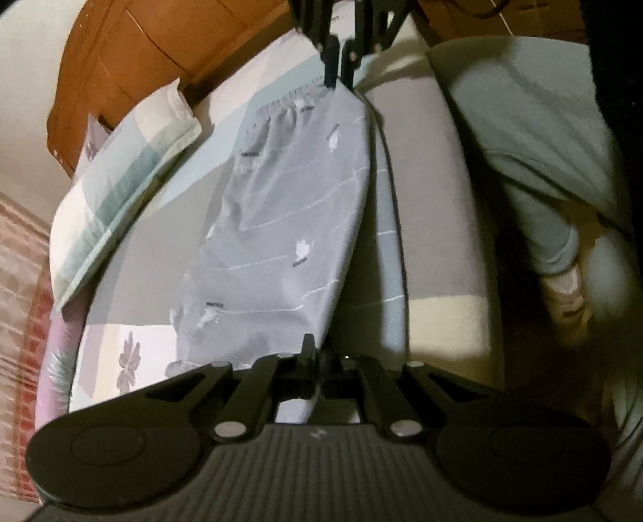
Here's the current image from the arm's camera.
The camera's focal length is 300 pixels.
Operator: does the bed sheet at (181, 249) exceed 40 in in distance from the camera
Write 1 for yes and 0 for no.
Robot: 0
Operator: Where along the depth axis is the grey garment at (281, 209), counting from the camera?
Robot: 9.9 in.
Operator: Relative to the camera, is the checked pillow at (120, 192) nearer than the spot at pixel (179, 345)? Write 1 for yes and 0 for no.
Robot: 0
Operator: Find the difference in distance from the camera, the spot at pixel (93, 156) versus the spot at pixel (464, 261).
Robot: 31.1 in.
